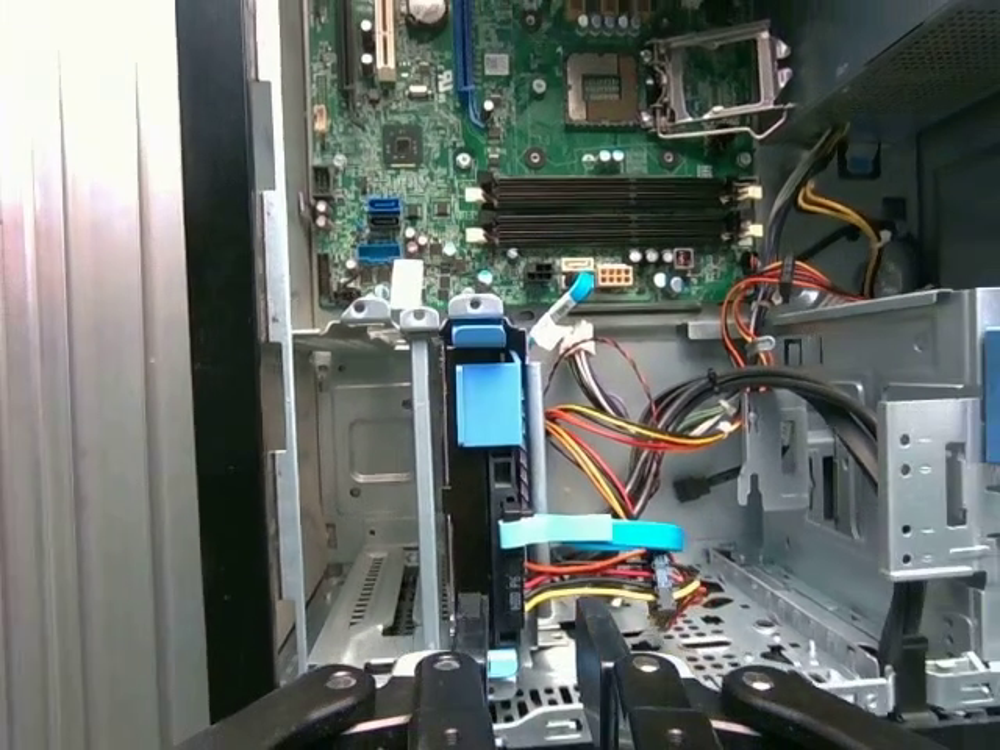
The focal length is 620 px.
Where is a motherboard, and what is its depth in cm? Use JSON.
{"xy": [491, 149], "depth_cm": 33.5}
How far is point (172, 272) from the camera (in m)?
0.340
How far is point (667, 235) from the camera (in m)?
0.340
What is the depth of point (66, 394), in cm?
33.7
